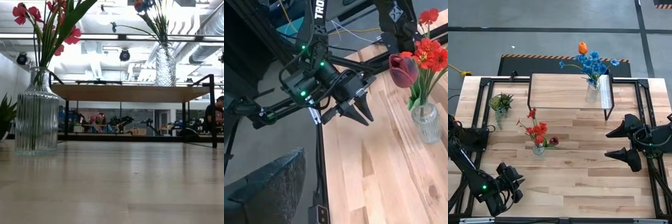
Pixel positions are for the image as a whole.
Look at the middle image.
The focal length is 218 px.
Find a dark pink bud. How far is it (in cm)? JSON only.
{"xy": [402, 69], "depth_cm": 28.0}
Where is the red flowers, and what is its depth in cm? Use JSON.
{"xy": [433, 53], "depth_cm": 35.3}
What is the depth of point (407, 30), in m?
0.663
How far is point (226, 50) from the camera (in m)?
2.460
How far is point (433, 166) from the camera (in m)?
0.499
